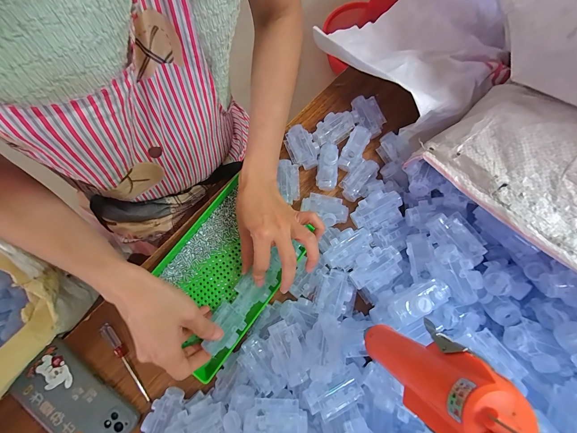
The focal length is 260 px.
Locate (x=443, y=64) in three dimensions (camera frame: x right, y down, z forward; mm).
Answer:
(230, -225, 386)

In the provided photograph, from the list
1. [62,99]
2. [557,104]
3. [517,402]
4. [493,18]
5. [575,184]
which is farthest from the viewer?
[493,18]

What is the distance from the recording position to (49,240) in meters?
0.27

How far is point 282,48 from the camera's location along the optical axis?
1.080 ft

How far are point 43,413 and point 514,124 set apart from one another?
66.6cm

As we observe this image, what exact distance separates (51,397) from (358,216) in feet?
1.52

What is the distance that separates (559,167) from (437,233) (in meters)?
0.13

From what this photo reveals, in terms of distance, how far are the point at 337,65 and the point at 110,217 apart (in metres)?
1.08

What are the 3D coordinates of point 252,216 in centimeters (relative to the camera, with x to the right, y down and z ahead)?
(-4.4, 0.0, 32.0)

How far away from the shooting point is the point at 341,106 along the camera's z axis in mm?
464

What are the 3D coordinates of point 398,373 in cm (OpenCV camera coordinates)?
(8.2, 11.8, 19.5)

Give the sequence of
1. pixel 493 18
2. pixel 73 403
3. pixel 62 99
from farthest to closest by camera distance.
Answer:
pixel 493 18 → pixel 73 403 → pixel 62 99

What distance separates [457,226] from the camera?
301 millimetres

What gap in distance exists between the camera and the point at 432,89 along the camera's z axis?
35.8 cm

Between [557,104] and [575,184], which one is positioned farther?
[557,104]

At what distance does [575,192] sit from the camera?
25.4cm

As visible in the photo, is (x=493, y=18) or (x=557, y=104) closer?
(x=557, y=104)

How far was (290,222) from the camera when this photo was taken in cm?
32.3

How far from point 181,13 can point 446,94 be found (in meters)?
0.34

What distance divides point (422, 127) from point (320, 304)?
32.3 centimetres

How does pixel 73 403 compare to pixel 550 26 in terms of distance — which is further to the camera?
pixel 73 403

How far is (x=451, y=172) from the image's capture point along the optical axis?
1.013ft

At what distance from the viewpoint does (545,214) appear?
26.1 cm
